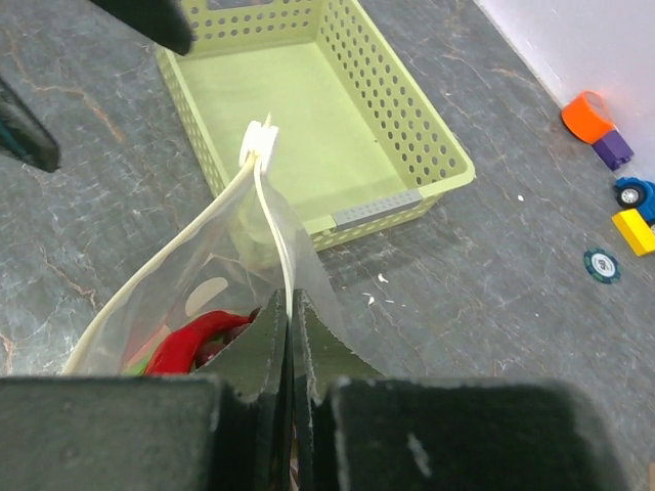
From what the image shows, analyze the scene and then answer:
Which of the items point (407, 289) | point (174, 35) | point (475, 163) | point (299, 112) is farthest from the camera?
point (475, 163)

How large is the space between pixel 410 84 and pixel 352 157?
91 millimetres

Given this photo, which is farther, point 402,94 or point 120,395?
point 402,94

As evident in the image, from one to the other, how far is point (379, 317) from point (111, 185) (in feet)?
0.871

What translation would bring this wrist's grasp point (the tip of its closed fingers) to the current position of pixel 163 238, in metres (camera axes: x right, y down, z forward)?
(-0.129, -0.023, 0.222)

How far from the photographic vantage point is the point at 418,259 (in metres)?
0.428

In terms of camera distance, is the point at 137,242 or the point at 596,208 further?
the point at 596,208

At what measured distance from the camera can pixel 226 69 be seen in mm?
481

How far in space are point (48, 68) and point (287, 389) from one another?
0.484 meters

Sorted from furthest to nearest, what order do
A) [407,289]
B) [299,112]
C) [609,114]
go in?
[609,114], [299,112], [407,289]

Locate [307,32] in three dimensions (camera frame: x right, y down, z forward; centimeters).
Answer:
(-2.5, -25.3, 52.3)

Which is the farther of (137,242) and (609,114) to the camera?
(609,114)

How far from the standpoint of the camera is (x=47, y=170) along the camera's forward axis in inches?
5.57

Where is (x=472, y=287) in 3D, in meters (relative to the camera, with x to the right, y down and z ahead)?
(0.136, 0.040, 0.428)

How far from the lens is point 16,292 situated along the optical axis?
1.053ft

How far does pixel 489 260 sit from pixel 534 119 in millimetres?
234

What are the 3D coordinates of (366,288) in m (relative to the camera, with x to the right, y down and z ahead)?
(0.034, 0.039, 0.400)

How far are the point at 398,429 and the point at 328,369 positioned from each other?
0.165 ft

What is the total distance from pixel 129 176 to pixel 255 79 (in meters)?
0.182

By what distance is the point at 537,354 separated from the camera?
0.412m

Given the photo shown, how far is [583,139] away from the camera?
22.38 inches

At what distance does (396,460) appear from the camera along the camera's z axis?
31 mm

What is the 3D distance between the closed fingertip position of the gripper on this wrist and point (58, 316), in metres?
0.260

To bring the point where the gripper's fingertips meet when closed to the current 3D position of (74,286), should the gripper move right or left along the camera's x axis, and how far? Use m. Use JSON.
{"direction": "left", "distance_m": 0.187}

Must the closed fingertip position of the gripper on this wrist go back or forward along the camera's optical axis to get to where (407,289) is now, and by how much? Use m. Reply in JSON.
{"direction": "forward", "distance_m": 0.261}

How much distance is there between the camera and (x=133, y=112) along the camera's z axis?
0.425m

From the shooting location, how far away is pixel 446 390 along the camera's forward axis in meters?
0.034
